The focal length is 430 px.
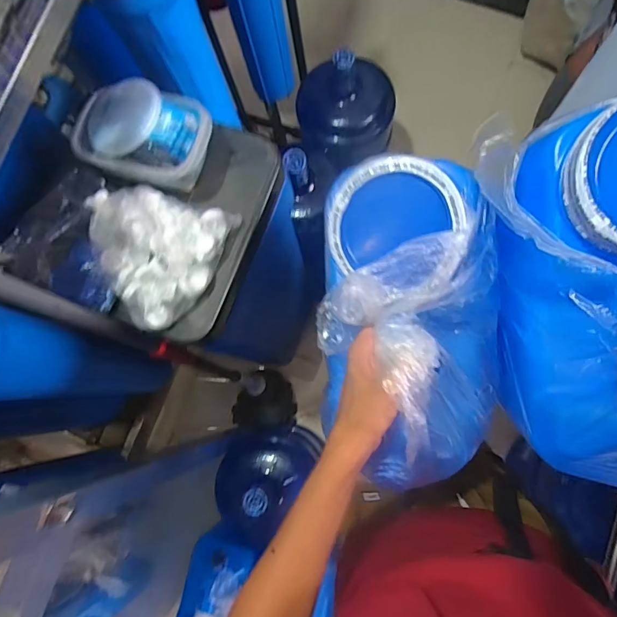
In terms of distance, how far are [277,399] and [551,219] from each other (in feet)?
3.326

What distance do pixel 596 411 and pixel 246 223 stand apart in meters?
0.484

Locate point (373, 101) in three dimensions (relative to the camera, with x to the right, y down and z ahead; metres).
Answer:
(0.169, -0.521, 1.127)

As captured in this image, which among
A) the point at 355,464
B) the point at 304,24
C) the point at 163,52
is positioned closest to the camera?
the point at 355,464

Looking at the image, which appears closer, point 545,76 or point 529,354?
point 529,354

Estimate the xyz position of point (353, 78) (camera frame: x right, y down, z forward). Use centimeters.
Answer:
(11.3, -55.0, 107.7)

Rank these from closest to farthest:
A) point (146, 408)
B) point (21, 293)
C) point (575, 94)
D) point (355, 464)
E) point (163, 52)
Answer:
point (355, 464)
point (21, 293)
point (163, 52)
point (575, 94)
point (146, 408)

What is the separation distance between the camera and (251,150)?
2.151 ft

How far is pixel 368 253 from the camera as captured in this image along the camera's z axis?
1.255 feet

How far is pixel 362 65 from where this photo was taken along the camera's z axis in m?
1.100

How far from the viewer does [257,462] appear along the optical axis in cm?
94.0

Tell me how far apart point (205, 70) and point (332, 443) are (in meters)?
0.609

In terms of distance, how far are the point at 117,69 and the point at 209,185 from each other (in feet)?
0.853

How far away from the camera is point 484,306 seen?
0.400 m

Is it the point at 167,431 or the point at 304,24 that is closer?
the point at 167,431

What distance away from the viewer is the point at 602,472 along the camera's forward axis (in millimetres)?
348

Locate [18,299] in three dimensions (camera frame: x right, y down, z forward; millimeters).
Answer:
(-305, -7, 469)

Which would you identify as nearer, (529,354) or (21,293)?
(529,354)

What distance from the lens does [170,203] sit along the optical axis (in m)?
0.610

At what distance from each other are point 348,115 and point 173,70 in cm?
60.1

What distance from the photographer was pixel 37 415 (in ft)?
4.128

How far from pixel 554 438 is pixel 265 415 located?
96.9cm

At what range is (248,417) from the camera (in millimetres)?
1279
